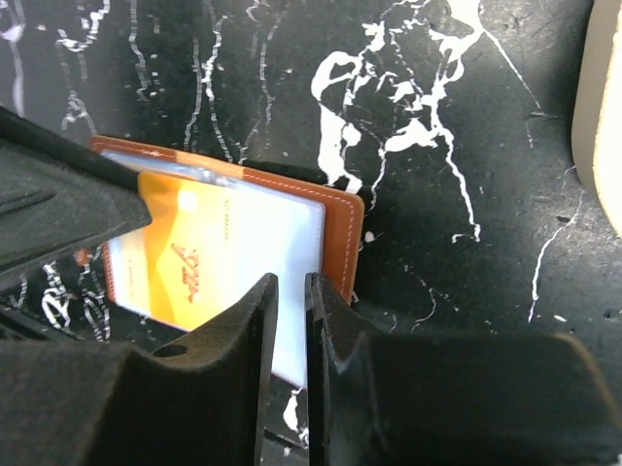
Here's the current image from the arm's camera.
From the viewpoint of this photo, the point at (85, 312) is 10.6 inches away.
Of the shallow tan tray located at (602, 116) and the point at (369, 288), the one sitting further away is the point at (369, 288).
In this image, the depth of the point at (602, 301) is roughly 5.4 inches.
The real-world distance between the shallow tan tray located at (602, 116) and the point at (602, 301) is approximately 3.3 inches.
The camera depth at the point at (261, 306) is 4.3 inches.
